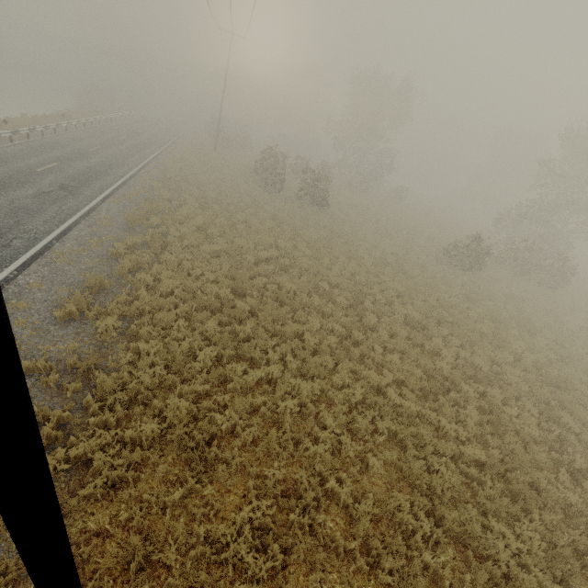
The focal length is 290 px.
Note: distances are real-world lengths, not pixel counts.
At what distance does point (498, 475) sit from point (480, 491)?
1287 mm

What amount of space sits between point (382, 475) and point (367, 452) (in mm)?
774

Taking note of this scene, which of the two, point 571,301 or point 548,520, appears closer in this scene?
point 548,520

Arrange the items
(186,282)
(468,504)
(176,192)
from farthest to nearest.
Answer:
(176,192)
(186,282)
(468,504)

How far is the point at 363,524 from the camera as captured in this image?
5688mm

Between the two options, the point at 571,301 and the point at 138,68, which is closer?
the point at 571,301

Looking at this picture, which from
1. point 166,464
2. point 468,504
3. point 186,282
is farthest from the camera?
point 186,282

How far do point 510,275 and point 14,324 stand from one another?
28.8 m

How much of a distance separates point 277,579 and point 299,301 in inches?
324

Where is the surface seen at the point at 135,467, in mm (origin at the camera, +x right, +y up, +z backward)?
(-3114, -3403, -5777)

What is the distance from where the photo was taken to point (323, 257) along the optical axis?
16.4 meters

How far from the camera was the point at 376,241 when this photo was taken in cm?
2075

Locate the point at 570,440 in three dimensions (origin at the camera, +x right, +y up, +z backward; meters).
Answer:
(8.43, -4.47, -8.98)

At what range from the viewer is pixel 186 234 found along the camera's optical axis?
14.7m

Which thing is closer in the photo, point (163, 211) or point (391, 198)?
point (163, 211)

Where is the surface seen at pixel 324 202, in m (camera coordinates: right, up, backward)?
(2.67, 7.92, -25.47)

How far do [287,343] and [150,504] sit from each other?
18.2ft

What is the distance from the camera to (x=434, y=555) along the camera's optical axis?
583 centimetres

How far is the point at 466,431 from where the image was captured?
8.42 meters

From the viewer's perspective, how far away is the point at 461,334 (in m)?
12.6

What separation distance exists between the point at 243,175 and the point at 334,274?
18.3 metres

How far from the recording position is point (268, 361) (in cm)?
913
